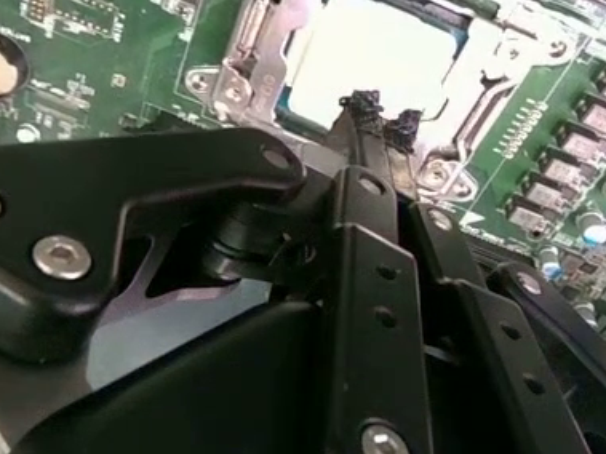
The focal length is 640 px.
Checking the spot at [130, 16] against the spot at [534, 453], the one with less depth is the spot at [534, 453].
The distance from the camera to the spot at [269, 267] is 4.4 inches.
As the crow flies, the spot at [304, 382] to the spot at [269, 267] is 1.5 inches.
